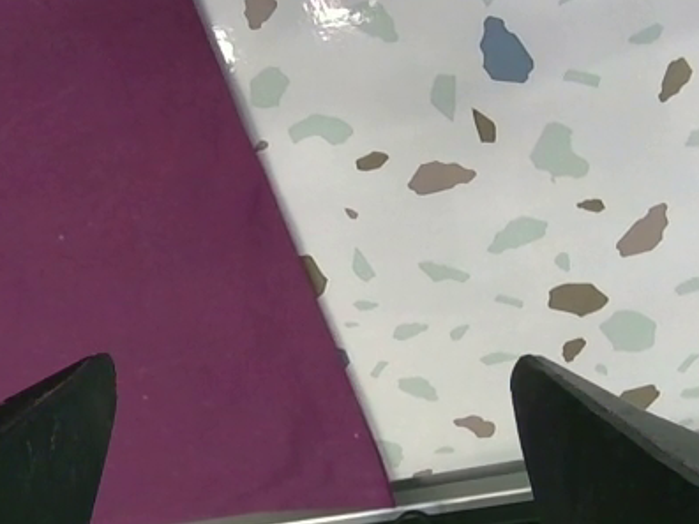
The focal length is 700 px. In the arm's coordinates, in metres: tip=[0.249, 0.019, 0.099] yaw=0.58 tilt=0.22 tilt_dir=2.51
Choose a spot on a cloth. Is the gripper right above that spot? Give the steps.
Cloth: pixel (0, 172)
Going straight down, the gripper lands at: (339, 159)
Gap right in the image ≈ -0.115 m
Gap up in the image ≈ -0.008 m
Image right, in the arm's axes = (cos(yaw), sin(yaw)) = (cos(0.58), sin(0.58)) = (0.836, 0.548)
Image up, in the arm's axes = (-sin(yaw), cos(yaw)) = (-0.548, 0.836)
Move = gap right × image right + gap up × image up = -0.115 × (0.836, 0.548) + (-0.008) × (-0.548, 0.836) = (-0.092, -0.070) m
Goal = tip + move = (0.249, 0.019) + (-0.092, -0.070) = (0.157, -0.051) m
Distance to move = √((-0.092)² + (-0.070)²) = 0.116 m
Lined up (within 0.02 m)? 0.116 ≥ 0.02, so no
